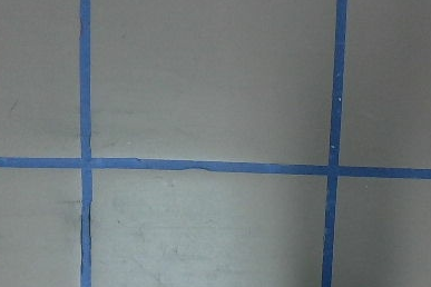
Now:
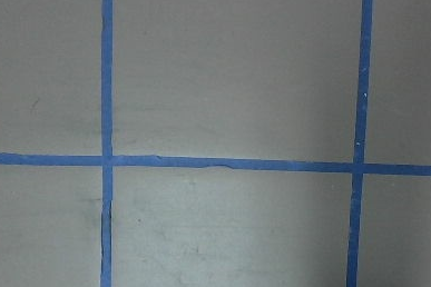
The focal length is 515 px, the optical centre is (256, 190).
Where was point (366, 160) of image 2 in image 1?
[341, 163]
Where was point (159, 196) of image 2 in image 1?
[138, 198]
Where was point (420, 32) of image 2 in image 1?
[393, 39]
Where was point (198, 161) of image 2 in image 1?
[177, 164]
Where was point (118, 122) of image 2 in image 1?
[97, 125]
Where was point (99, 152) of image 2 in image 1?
[78, 155]
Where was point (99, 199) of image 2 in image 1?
[78, 201]
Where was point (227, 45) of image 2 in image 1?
[205, 49]
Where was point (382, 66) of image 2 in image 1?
[356, 71]
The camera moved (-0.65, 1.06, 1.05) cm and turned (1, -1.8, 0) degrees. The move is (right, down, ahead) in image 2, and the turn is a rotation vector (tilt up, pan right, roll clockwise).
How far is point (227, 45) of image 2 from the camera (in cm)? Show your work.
In image 1: (205, 49)
Lens distortion: small
Corrected for the turn = (205, 49) rotated by (-1, 1.8, 0) degrees = (221, 59)
Parallax in y = 59 - 45 = 14 px
Pixels from centre = 59 - 190 = -131 px
Depth = (focal length * move down - pixels from centre * move ahead) / parallax = (515 * 1.06 - (-131) * 1.05) / 14 = (545.9 - (-137.55)) / 14 = 683.45 / 14 = 48.8 cm
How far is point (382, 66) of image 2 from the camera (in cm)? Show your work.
In image 1: (356, 71)
Lens distortion: small
Corrected for the turn = (356, 71) rotated by (-1, 1.8, 0) degrees = (372, 80)
Parallax in y = 80 - 66 = 14 px
Pixels from centre = 80 - 190 = -110 px
Depth = (focal length * move down - pixels from centre * move ahead) / parallax = (515 * 1.06 - (-110) * 1.05) / 14 = (545.9 - (-115.5)) / 14 = 661.4 / 14 = 47.2 cm
